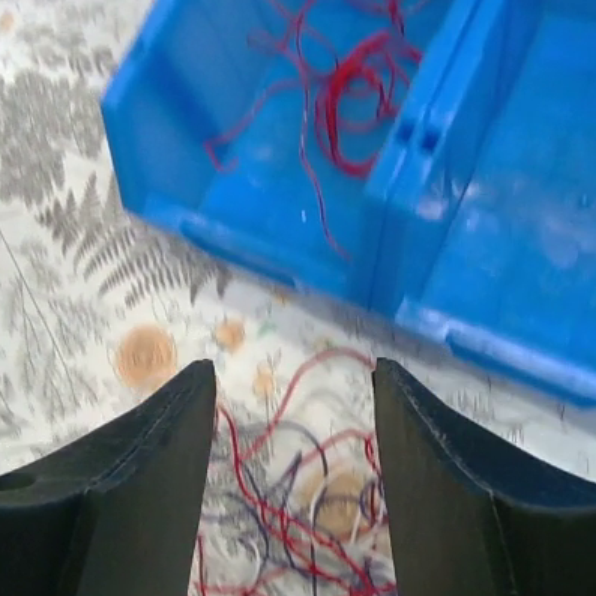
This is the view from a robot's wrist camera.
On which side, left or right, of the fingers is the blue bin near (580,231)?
right
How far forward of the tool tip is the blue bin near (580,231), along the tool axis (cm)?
15.8
